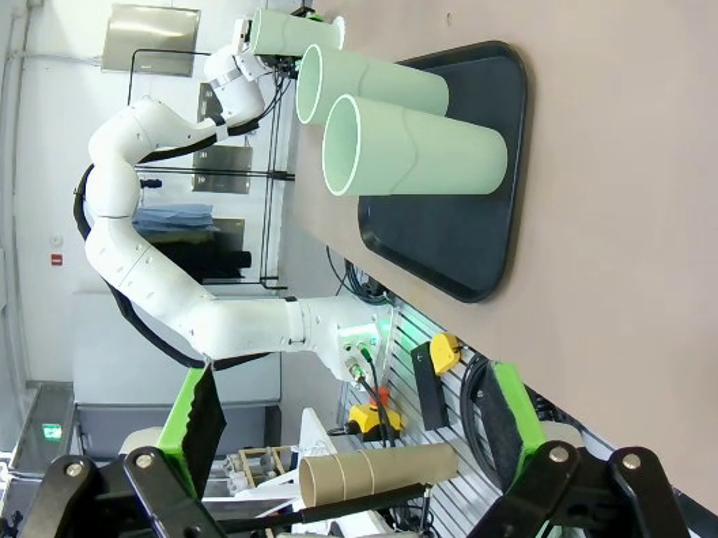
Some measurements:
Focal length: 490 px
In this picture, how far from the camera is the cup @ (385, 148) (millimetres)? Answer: Maybe 386 millimetres.
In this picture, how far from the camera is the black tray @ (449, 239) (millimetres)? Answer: Maybe 536 millimetres.
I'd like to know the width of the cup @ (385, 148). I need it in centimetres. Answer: Maybe 7.2 centimetres.
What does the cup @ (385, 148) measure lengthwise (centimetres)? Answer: Best guess, 17.1 centimetres.
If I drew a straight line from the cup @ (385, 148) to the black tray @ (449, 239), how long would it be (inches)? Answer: 7.3 inches
